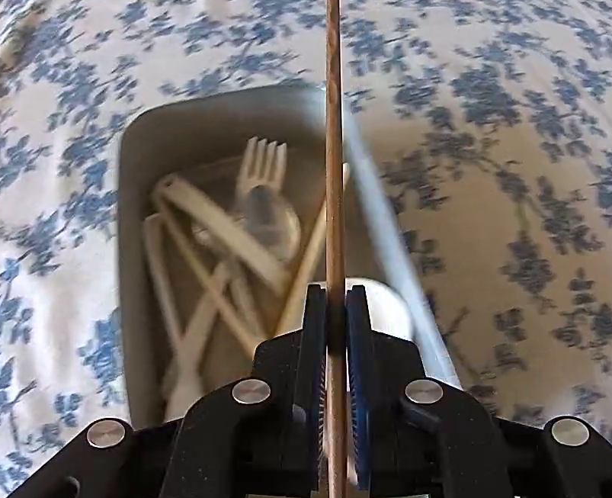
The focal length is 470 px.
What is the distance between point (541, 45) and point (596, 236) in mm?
198

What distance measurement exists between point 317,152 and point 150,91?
14.0cm

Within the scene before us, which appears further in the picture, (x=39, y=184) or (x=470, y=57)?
(x=470, y=57)

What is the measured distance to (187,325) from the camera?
229 millimetres

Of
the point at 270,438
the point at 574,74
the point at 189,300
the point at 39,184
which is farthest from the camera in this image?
the point at 574,74

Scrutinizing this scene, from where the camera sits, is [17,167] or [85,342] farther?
[17,167]

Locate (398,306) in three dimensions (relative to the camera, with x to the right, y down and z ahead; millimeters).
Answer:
(41, 27, 207)

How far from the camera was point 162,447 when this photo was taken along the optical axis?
7.9cm

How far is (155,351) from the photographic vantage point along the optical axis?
0.214 m

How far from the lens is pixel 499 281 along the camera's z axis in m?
0.243

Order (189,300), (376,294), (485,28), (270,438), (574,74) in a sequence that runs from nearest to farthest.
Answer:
(270,438) → (376,294) → (189,300) → (574,74) → (485,28)

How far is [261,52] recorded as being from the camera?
1.106ft

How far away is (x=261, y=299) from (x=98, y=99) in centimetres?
20.5

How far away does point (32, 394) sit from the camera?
0.694ft

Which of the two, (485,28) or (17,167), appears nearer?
(17,167)

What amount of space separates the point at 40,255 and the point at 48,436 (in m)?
0.108

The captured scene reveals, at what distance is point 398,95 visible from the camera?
312mm

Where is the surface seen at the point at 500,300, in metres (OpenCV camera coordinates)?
(0.104, 0.030, 0.237)

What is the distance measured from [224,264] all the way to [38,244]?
12.4 centimetres

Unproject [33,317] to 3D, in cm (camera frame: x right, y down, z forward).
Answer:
(-15.4, 4.4, 23.3)

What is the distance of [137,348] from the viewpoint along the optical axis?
0.191 m

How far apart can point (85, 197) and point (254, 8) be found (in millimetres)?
223

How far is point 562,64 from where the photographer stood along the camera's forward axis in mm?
335
